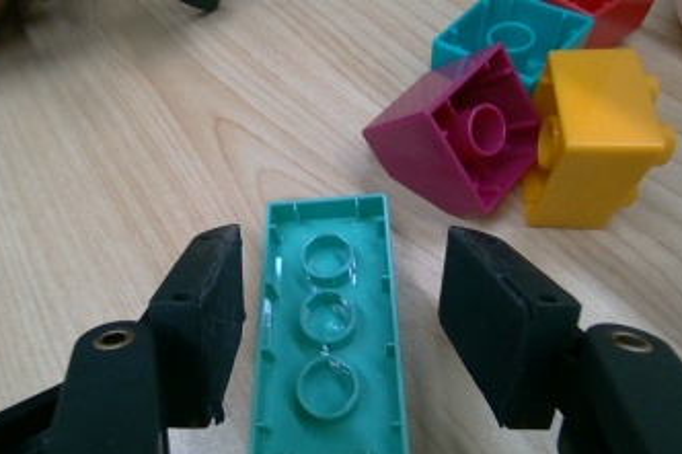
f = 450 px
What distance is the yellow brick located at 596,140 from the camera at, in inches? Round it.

Close to 4 inches.

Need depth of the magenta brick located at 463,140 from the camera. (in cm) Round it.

It's about 11 centimeters away.

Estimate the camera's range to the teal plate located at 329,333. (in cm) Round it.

The depth is 11 centimeters.

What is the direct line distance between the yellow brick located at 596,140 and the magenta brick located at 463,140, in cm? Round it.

It's about 3 centimeters.

